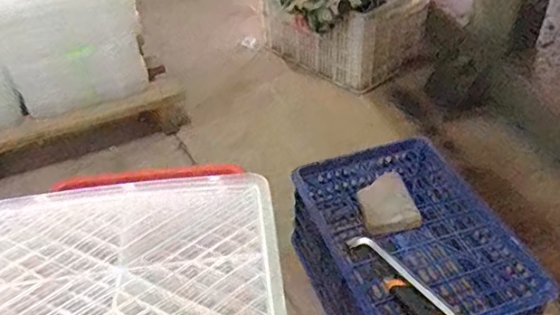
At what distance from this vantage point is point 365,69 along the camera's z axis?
1598mm

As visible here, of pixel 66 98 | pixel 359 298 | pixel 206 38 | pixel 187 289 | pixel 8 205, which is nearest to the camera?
pixel 187 289

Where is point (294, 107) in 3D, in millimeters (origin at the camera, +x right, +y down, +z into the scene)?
(47, -151, 1633)

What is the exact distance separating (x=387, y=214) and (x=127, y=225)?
0.46 meters

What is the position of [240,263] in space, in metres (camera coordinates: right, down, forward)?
(-0.053, 0.144, 0.702)

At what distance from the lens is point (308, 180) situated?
110.5 centimetres

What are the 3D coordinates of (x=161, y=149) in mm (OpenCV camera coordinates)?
(-329, -18, 1502)

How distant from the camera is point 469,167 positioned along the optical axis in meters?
1.41

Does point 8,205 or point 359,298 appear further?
point 359,298

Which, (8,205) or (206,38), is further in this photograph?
(206,38)

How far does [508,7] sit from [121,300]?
3.871 ft

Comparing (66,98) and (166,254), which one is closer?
(166,254)

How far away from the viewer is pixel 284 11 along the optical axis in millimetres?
1608

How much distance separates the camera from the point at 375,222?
950 mm

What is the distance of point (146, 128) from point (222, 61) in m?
0.45

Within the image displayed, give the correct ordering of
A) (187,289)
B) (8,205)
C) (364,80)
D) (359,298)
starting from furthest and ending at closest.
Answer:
(364,80), (359,298), (8,205), (187,289)

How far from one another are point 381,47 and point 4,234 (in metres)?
1.13

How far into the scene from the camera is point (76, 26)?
1375mm

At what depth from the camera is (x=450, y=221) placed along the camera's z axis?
0.99 m

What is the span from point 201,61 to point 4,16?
0.62m

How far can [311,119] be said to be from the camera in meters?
1.60

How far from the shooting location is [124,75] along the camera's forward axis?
141.5cm

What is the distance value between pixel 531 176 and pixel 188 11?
4.400 feet
